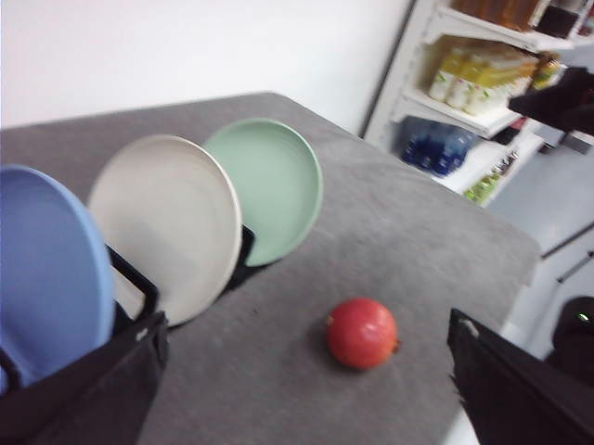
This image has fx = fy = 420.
position of the pomegranate wrt camera, x right, y down, z forward, units mm?
=> (60, 123, 470)
